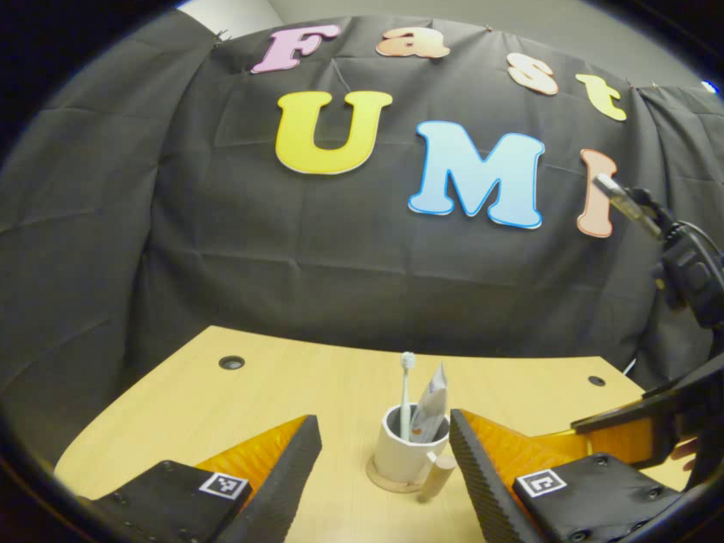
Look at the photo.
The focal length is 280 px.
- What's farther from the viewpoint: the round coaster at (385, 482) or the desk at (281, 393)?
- Ranking the round coaster at (385, 482) and the desk at (281, 393) by depth, the farther comes out as the desk.
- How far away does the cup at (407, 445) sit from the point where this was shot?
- The cup at (407, 445) has a depth from the camera of 251 millimeters.
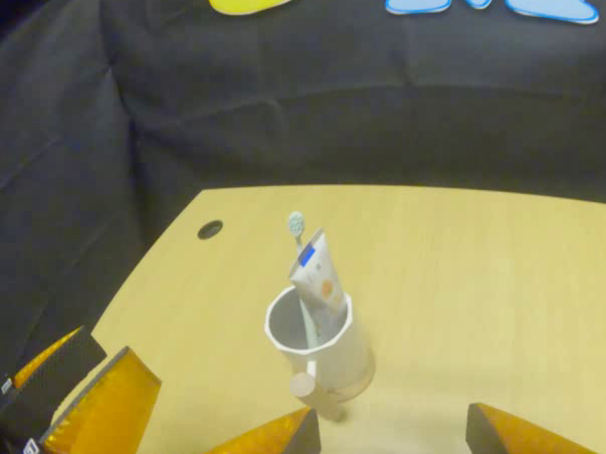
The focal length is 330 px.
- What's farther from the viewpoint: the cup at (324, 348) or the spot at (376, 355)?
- Ranking the cup at (324, 348) and the spot at (376, 355) by depth, the farther comes out as the spot at (376, 355).
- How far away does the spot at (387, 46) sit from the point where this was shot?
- The spot at (387, 46) has a depth from the camera of 463 millimeters.
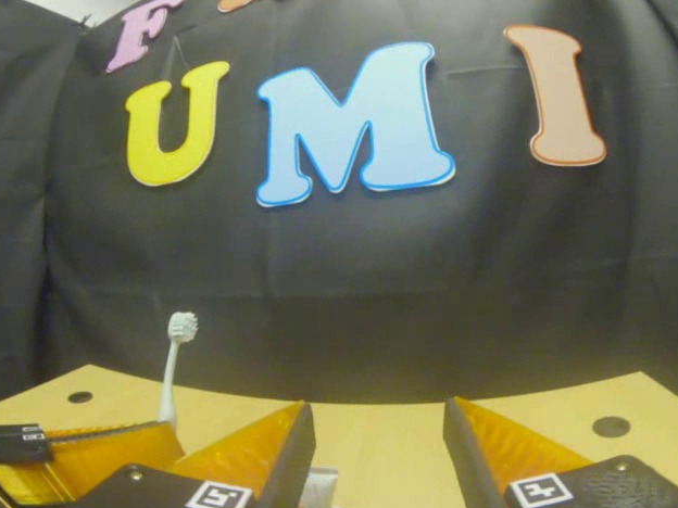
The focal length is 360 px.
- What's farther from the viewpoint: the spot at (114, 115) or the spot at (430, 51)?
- Ranking the spot at (114, 115) and the spot at (430, 51) by depth, the farther comes out as the spot at (114, 115).
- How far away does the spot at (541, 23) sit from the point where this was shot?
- The spot at (541, 23) has a depth from the camera of 451 millimeters.
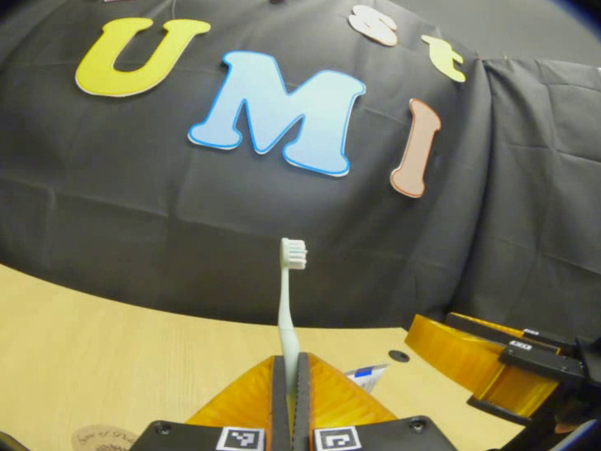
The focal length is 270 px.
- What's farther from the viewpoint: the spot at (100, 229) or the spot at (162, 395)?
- Ranking the spot at (100, 229) and the spot at (162, 395) by depth, the farther comes out as the spot at (100, 229).
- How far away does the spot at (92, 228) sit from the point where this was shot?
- The spot at (92, 228) has a depth from the camera of 486 millimeters.
